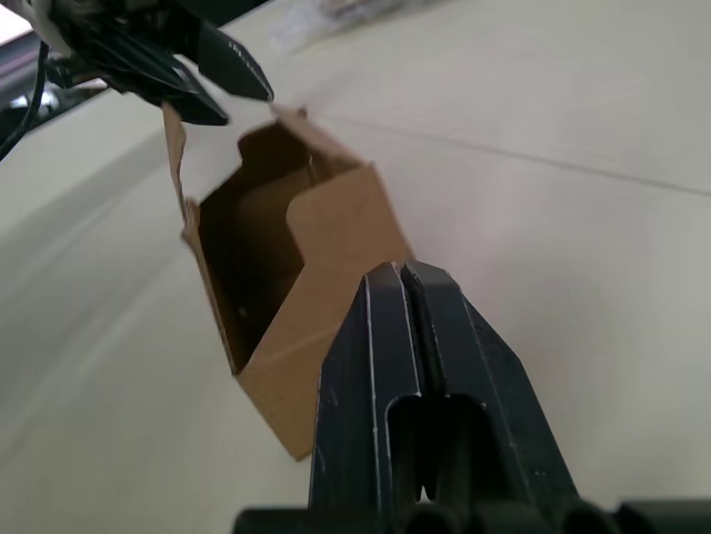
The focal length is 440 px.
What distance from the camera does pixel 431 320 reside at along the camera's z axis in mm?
67

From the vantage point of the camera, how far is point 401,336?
65mm

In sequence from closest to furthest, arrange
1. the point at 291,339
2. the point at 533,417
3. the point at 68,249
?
1. the point at 533,417
2. the point at 291,339
3. the point at 68,249

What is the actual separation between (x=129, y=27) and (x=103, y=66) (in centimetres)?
2.4

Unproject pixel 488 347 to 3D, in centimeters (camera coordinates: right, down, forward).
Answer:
(2.2, 1.3, 6.5)

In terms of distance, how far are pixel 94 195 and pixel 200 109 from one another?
10.09 inches

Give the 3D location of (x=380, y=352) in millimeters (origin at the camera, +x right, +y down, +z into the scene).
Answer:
(5, 13, 63)

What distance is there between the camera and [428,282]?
76 millimetres

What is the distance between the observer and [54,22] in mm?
209

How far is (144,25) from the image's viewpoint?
222 millimetres

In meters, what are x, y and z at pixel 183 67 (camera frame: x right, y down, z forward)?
(-0.079, -0.096, 0.213)

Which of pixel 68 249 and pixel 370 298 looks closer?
pixel 370 298

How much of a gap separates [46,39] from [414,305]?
0.797 feet

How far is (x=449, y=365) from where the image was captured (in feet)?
0.200

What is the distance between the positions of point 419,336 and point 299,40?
542 millimetres

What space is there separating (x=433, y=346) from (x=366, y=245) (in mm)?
63

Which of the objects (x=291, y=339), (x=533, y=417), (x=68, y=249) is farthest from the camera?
(x=68, y=249)

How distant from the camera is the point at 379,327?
67 mm

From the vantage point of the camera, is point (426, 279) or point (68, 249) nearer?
point (426, 279)

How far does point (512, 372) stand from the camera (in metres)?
0.063

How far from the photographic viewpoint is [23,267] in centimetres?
34.8

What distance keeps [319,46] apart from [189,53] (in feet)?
1.014
